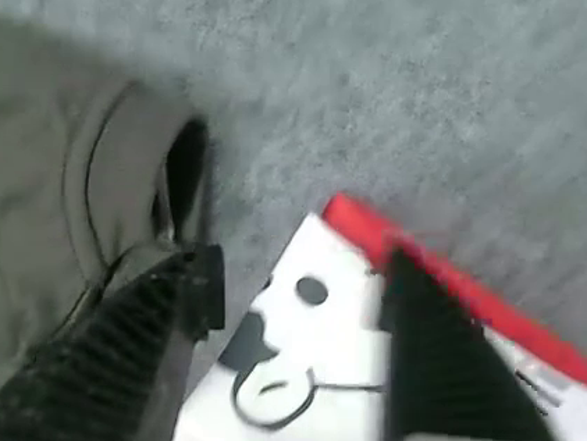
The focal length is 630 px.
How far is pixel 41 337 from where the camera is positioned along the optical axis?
0.205 m

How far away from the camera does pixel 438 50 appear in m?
0.210

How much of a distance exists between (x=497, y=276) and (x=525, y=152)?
45 mm

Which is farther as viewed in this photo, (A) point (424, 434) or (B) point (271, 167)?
(B) point (271, 167)

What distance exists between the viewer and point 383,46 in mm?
208

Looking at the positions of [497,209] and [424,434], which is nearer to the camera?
[424,434]

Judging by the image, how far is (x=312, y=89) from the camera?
0.209 metres

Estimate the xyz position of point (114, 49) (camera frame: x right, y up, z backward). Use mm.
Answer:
(-58, 55, -200)

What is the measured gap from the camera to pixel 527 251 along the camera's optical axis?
0.230m

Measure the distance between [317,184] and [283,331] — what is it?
0.051 m

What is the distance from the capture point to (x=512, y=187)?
22.4 cm

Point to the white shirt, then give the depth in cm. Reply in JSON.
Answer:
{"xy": [284, 408], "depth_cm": 21.4}

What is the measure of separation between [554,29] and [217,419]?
17.1cm

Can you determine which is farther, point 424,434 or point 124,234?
point 124,234

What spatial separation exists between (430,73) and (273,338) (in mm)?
103

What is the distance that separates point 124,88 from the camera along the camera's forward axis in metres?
0.201

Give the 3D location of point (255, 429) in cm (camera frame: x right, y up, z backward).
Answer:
(-1.3, -6.9, -21.4)

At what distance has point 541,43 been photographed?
0.214m
